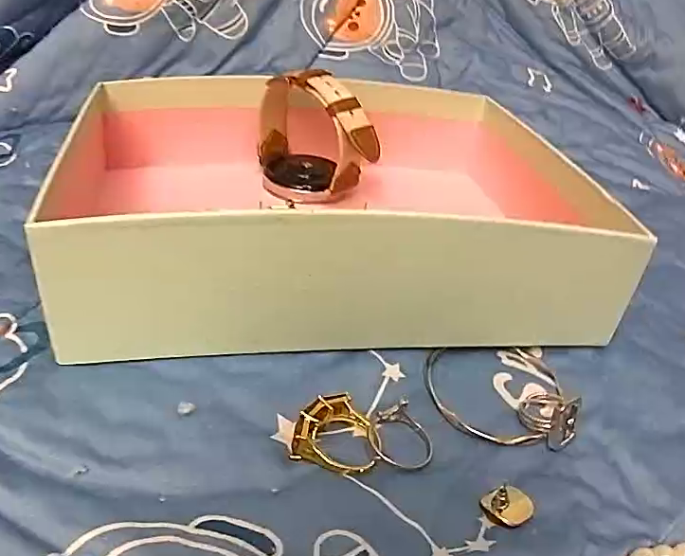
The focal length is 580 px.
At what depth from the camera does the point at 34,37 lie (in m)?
0.32

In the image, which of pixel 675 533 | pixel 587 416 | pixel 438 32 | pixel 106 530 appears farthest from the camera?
pixel 438 32

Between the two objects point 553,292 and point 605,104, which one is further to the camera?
point 605,104

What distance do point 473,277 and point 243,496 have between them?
0.10m

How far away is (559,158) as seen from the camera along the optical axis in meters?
0.24

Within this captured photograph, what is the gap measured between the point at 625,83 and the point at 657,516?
43.6cm

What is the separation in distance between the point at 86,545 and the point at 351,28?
1.194 feet

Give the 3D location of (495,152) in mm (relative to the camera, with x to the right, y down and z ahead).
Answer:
(79, -68, 295)

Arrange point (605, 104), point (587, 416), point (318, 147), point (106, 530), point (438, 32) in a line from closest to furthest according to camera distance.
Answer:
point (106, 530) < point (587, 416) < point (318, 147) < point (438, 32) < point (605, 104)

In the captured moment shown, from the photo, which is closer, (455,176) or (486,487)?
(486,487)

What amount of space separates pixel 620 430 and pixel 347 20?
1.052 ft

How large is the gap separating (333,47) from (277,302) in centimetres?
27.0

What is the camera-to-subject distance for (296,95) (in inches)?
10.93

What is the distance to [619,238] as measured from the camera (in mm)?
179

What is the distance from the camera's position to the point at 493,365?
7.51 inches

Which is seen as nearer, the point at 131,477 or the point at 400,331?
the point at 131,477

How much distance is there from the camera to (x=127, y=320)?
158 mm

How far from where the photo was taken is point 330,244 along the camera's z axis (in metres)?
0.16

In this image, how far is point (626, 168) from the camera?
0.40 m

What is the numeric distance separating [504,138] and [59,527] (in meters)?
0.26

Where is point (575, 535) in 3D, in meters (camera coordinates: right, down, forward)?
(0.065, 0.065, 0.137)

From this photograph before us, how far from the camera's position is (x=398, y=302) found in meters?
0.18

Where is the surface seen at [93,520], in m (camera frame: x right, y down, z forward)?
(-0.057, 0.054, 0.116)
